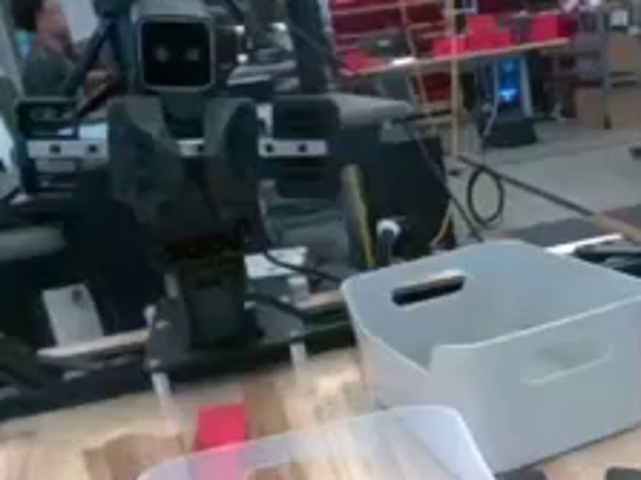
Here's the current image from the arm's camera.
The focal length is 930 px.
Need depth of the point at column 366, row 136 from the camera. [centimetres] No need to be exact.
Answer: approx. 121 cm
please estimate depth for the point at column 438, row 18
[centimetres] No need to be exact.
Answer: approx. 435 cm
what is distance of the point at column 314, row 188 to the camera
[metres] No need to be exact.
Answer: approx. 0.61 m
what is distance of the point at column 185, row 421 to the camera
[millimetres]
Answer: approx. 669 mm
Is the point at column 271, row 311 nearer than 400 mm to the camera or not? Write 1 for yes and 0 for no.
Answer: 0
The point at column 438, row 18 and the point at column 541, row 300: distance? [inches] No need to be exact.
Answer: approx. 153 in
